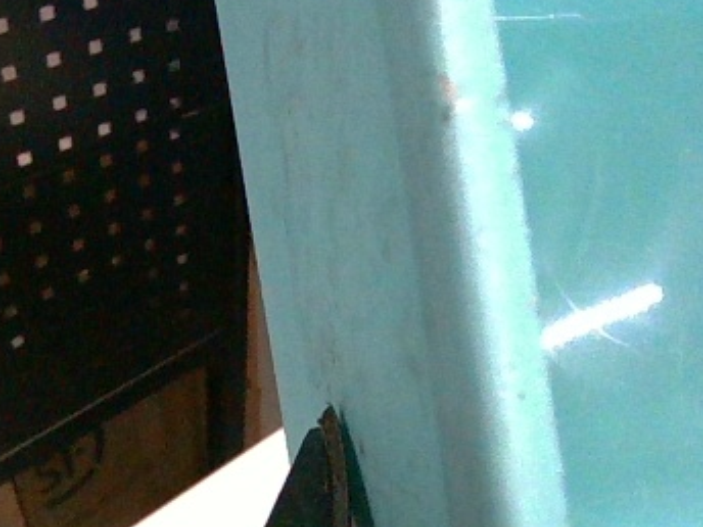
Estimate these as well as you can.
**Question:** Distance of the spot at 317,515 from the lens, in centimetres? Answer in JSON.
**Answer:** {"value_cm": 8.3}

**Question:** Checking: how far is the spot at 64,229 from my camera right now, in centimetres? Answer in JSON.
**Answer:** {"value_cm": 64.5}

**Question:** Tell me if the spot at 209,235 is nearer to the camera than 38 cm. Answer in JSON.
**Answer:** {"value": false}

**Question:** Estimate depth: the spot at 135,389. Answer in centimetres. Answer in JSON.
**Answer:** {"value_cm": 79.0}

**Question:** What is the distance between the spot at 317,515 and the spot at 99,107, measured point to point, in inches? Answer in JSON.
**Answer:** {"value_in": 22.9}

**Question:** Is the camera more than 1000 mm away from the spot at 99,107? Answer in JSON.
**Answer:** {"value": false}

